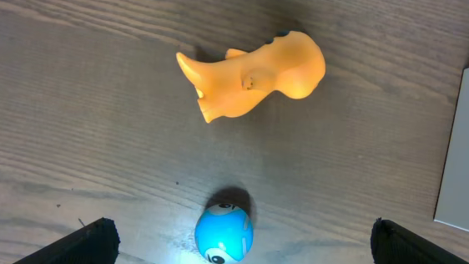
[request] Relative to my gripper, is the yellow toy at (x=283, y=67) on the left or the right?
[reply] Right
[request] Quick one: fingertip distance to the blue ball at (x=224, y=230)? Round it.
[reply] 0.17 m
[request] How far forward of the tool tip is the yellow toy at (x=283, y=67), along the tool axis? Round it.
[reply] 0.19 m
